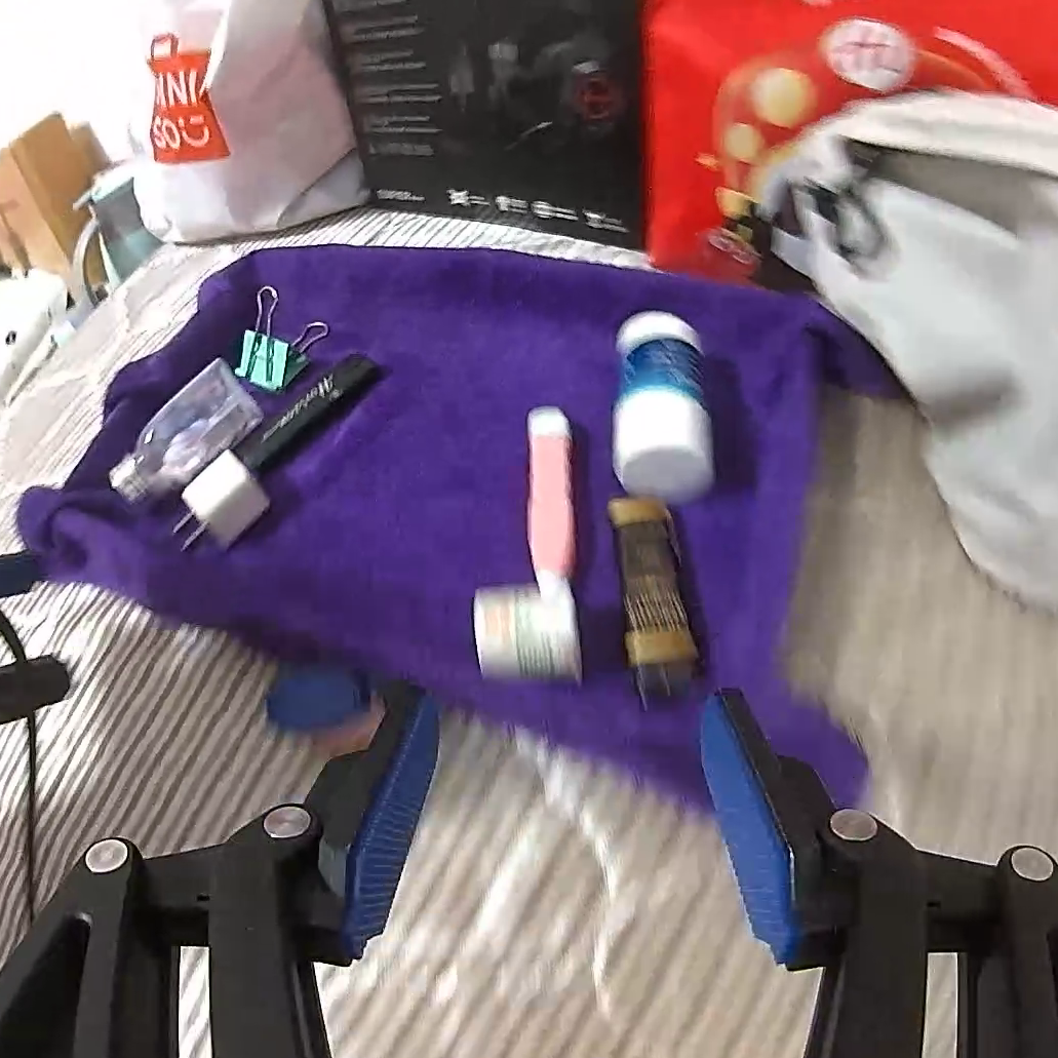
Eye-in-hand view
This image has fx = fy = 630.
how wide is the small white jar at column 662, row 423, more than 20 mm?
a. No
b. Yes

b.

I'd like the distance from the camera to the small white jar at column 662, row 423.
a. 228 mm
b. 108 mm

a.

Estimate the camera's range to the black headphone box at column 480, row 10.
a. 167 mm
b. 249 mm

b.

